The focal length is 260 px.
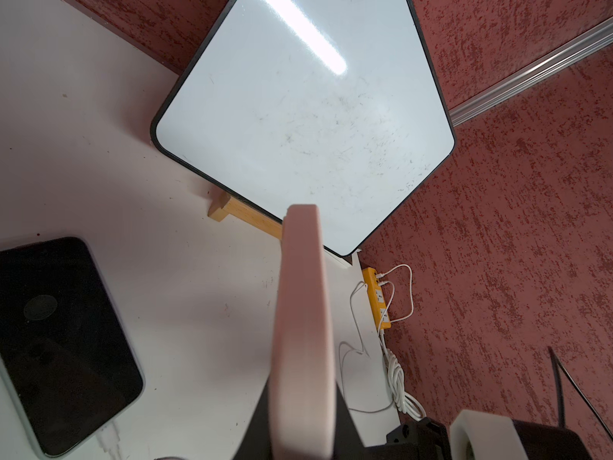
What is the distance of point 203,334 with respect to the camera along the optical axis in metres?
0.303

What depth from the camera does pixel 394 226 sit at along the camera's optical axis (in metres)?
0.777

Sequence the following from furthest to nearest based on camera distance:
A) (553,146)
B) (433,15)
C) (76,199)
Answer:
(553,146) → (433,15) → (76,199)

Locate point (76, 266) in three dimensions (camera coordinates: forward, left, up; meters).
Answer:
(0.221, 0.202, -0.030)

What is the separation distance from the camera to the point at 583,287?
1.742 feet

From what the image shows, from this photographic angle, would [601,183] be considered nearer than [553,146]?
Yes

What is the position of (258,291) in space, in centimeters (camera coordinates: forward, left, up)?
(39.5, 7.5, -8.8)

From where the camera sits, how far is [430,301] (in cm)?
69.1

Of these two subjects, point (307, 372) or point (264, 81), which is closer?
point (307, 372)

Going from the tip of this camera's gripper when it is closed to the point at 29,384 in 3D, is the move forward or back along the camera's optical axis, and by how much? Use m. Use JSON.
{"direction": "forward", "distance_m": 0.085}

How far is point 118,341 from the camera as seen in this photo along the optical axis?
0.229 metres

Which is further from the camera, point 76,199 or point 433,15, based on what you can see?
point 433,15

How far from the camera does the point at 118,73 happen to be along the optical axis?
32.4cm

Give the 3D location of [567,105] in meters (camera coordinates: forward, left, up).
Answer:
(0.585, -0.581, 0.260)

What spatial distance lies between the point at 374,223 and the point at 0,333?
0.502 metres

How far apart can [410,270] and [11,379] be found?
74.7 cm

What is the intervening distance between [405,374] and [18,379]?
75.3 cm

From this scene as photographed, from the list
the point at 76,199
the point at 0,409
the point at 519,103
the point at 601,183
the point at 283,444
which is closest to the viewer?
the point at 283,444

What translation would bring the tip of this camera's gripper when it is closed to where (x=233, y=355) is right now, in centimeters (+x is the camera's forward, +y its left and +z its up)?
(23.1, 9.1, -10.0)

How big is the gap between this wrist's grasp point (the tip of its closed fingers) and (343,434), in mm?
40

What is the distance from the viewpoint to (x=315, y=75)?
0.298 meters

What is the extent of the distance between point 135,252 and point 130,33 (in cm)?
32.5

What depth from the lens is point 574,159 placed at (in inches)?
22.25

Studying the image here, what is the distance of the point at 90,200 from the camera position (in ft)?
0.831

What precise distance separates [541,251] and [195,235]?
2.312 feet

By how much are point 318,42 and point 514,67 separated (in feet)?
1.952

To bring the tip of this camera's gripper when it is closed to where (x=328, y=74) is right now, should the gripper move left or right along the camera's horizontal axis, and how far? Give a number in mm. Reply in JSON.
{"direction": "right", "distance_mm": 28}
